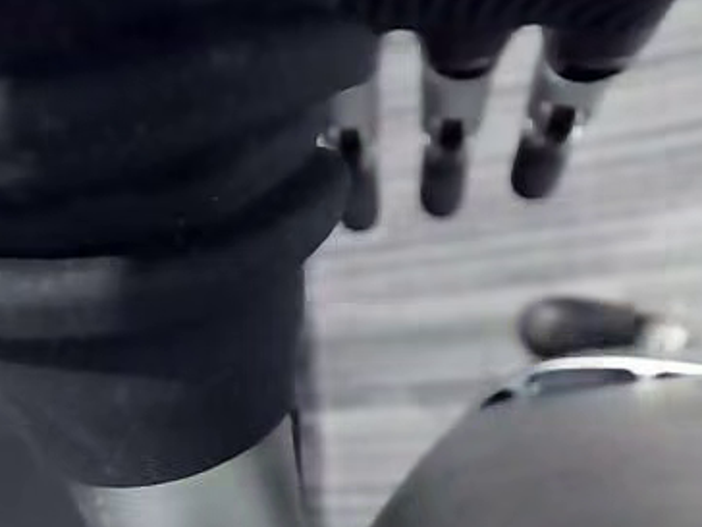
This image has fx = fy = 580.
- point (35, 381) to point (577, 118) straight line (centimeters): 13.0
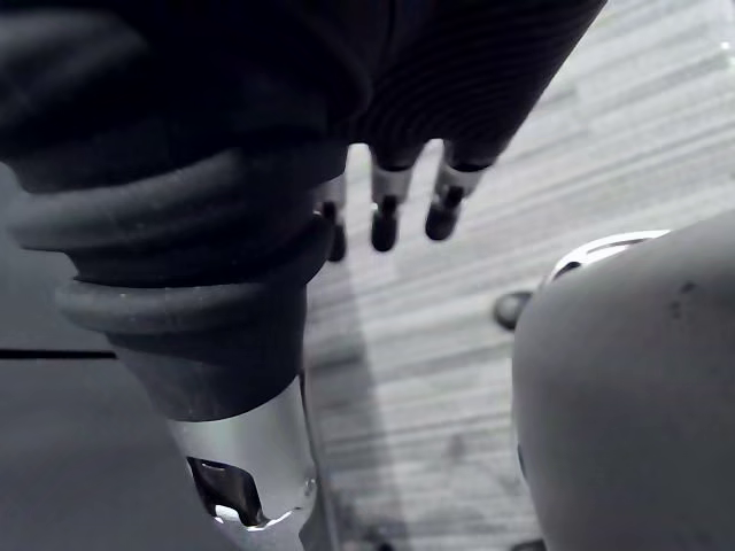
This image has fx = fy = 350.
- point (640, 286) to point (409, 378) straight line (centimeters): 53.6
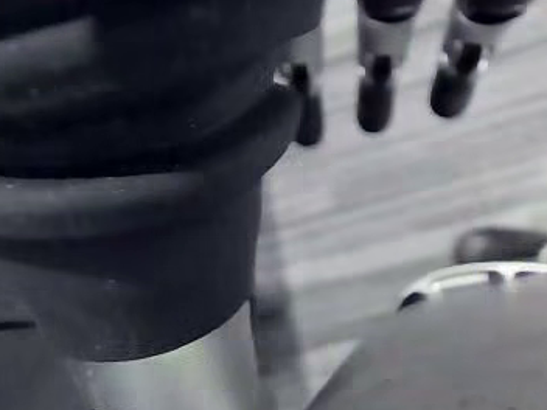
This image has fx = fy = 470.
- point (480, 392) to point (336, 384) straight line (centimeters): 3.6
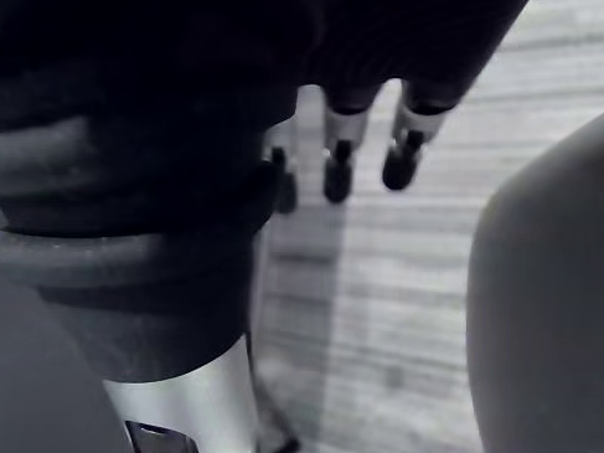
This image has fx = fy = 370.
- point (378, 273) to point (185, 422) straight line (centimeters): 56.2
